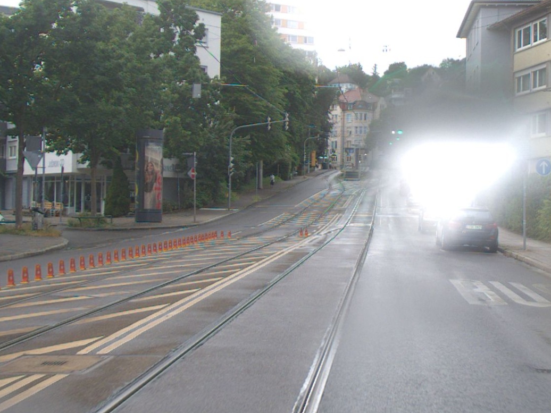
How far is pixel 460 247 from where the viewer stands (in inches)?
1076

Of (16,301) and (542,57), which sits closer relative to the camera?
(16,301)

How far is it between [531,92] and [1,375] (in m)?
49.0

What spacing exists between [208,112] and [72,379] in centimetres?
5133

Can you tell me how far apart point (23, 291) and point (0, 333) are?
181 inches

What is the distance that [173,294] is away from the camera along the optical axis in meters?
13.9

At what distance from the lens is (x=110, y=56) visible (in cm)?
3919

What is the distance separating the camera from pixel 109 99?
46.3 meters

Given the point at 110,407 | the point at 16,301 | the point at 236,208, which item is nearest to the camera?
the point at 110,407

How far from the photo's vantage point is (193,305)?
478 inches

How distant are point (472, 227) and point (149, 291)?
14.8 meters

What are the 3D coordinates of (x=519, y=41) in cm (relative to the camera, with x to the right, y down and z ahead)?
(1597, -1031, 5486)

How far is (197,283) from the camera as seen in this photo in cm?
1564

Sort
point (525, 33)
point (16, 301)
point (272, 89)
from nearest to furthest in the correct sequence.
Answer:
1. point (16, 301)
2. point (525, 33)
3. point (272, 89)

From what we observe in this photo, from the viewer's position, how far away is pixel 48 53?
130 ft

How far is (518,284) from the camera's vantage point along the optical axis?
15.6 meters

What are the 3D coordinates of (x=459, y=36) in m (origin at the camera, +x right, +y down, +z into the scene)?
(14.75, -13.09, 67.96)

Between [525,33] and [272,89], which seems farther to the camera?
[272,89]

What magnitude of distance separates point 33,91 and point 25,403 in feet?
111

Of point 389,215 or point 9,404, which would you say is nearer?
point 9,404

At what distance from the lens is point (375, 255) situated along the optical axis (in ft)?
75.1

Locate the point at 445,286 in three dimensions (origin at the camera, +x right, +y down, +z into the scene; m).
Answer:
(2.99, 1.34, 14.90)

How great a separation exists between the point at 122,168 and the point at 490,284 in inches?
1811
